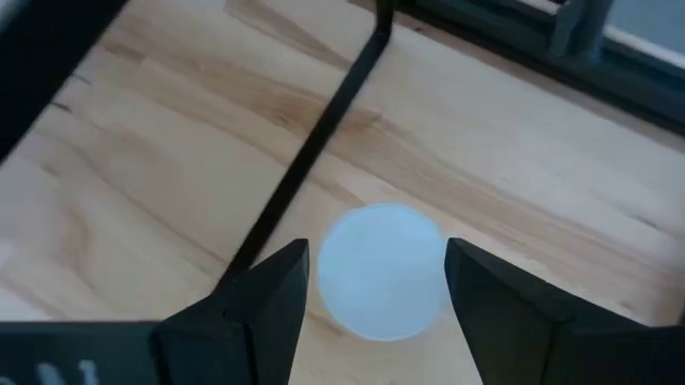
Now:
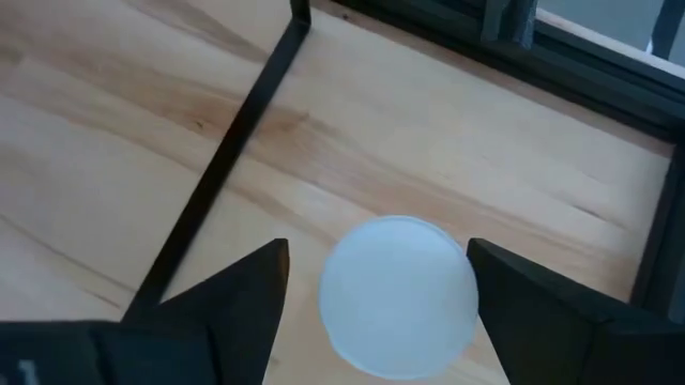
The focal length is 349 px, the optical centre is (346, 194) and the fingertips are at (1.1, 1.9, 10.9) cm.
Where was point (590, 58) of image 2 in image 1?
[659, 75]
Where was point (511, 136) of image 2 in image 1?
[571, 146]
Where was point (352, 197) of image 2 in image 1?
[418, 193]
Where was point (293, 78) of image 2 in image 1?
[371, 84]
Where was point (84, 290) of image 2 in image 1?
[187, 259]
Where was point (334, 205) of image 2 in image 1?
[401, 200]
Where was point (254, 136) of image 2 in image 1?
[334, 135]
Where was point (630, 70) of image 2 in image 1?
out of view
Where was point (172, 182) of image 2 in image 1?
[261, 172]
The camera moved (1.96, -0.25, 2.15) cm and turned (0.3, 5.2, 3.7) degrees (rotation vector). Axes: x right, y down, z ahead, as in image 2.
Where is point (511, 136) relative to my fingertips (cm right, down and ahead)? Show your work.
Same point in image 1: (571, 146)
Lens distortion: small, but there's too little parallax to triangulate reliably
Estimated depth ≈ 18.0 cm
Right of the camera = (x − centre x) × depth ÷ focal length = (511 − 346) × 18.0 ÷ 349 = 8.5 cm
Down from the camera = (y − centre y) × depth ÷ focal length = (136 − 194) × 18.0 ÷ 349 = -3.0 cm
Offset = (right, down, depth) − fingertips = (8.5, -3.0, 18.0) − (1.1, 1.9, 10.9) = (7.4, -4.9, 7.1) cm
Is that point where the fingertips would close? no
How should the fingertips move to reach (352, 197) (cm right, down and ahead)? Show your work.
Same point in image 1: (418, 193)
Lens distortion: small
With the camera's turn undone = (418, 193) rotated by (-0.3, -5.2, -3.7) degrees = (385, 191)
Shift in x = 385 − 352 = 33 px
Pixels from centre = 385 − 346 = 39 px
Depth = (focal length × move right − pixels from centre × move ahead) ÷ shift = (349 × 1.96 − 39 × 2.15) ÷ 33 = (684.04 − 83.85) ÷ 33 = 600.19 ÷ 33 = 18.2 cm
Right of the camera = (x − centre x) × depth ÷ focal length = (352 − 346) × 18.2 ÷ 349 = 0.3 cm
Down from the camera = (y − centre y) × depth ÷ focal length = (197 − 194) × 18.2 ÷ 349 = 0.2 cm
Offset = (right, down, depth) − fingertips = (0.3, 0.2, 18.2) − (1.1, 1.9, 10.9) = (-0.8, -1.7, 7.3) cm
Is that point where the fingertips would close? no
